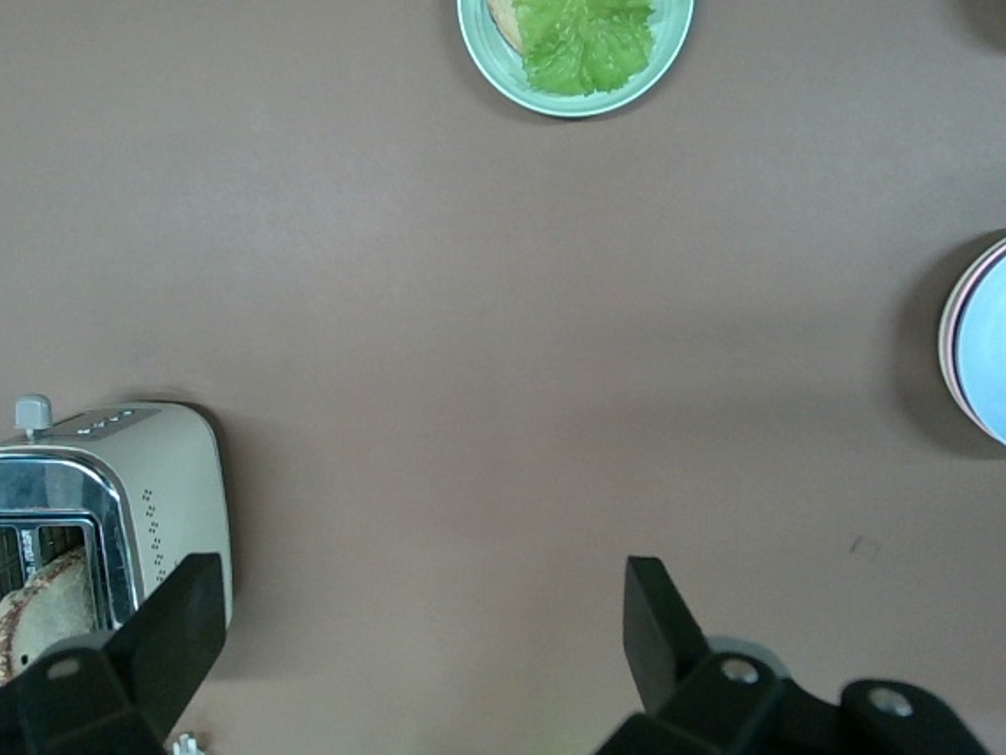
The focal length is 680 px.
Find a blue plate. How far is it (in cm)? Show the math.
Pixel: (991, 328)
Edge pixels: (989, 268), (989, 432)
Span in pixels = 432 - 268 = 164 px
True span ~ 13.7 cm
Depth = focal length * true span / span in pixels = 680 * 13.7 / 164 = 56.8 cm
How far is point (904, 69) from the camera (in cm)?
58.2
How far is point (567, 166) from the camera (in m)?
0.609
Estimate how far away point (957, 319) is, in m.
0.567
